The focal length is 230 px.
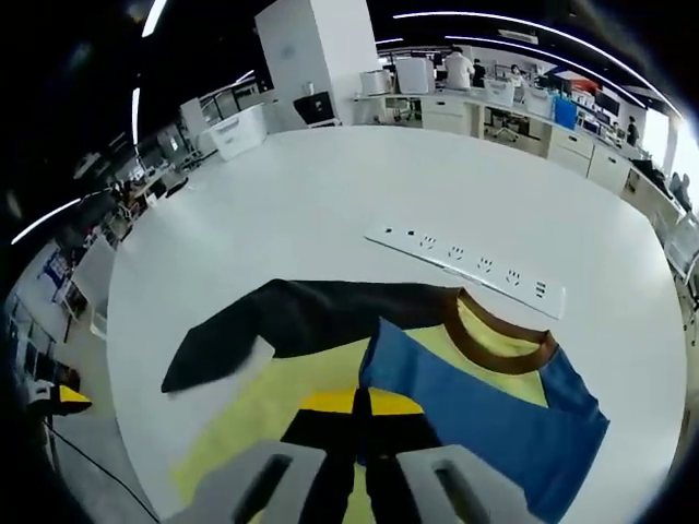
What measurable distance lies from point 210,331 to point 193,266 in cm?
19.5

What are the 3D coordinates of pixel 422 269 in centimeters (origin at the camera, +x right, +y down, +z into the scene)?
(8.0, -1.4, 28.0)

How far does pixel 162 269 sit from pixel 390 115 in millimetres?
2795

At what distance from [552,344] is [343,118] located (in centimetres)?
262.1

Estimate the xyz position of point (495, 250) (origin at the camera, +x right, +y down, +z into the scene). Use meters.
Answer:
(0.190, -0.041, 0.278)

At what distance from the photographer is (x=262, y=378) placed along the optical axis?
0.716 ft

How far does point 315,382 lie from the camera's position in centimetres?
20.9

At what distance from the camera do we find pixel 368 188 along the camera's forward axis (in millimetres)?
431

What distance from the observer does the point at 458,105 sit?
137.0cm

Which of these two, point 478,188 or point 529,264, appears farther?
point 478,188

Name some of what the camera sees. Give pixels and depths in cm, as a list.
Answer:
- white power strip [464,262]: 27.4 cm
- blue panel [481,420]: 13.9 cm

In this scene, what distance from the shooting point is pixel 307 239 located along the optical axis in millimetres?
356

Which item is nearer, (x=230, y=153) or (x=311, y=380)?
(x=311, y=380)

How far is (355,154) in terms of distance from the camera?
572 mm

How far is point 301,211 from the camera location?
0.417 meters

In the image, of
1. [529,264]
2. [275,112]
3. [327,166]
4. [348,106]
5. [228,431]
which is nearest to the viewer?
[228,431]

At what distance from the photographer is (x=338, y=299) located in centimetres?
26.4

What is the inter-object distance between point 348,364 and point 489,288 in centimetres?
18.4
